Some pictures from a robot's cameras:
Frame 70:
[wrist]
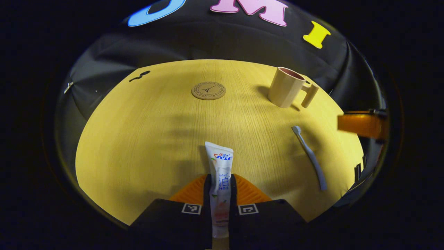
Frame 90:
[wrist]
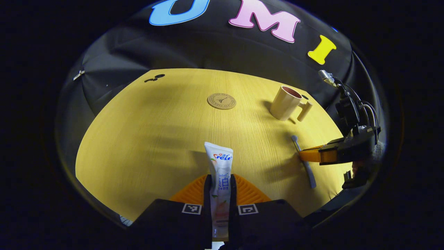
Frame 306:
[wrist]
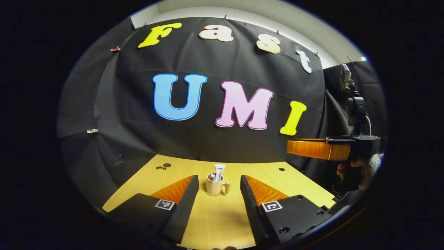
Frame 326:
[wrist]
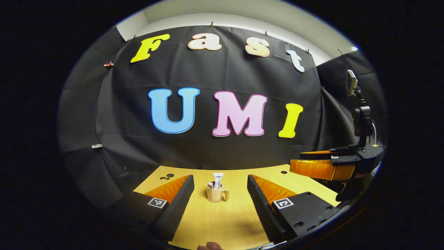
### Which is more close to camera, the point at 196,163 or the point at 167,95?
The point at 167,95

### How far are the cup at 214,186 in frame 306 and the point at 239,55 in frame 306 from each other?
865 millimetres

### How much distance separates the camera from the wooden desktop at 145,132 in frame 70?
180 millimetres

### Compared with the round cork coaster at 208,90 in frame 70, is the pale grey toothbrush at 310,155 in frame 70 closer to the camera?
Yes

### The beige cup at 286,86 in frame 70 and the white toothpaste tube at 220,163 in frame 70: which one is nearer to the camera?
The white toothpaste tube

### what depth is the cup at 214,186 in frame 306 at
435 millimetres

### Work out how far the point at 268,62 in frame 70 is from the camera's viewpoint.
493 millimetres

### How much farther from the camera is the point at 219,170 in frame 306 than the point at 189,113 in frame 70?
232 millimetres

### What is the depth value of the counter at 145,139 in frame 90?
201 millimetres

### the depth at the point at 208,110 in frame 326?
671 millimetres

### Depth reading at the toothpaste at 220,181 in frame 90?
116 millimetres

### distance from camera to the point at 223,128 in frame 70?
204 millimetres

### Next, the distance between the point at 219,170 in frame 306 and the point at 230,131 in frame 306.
336 millimetres

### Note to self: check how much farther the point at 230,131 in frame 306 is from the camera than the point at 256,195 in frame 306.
643 millimetres

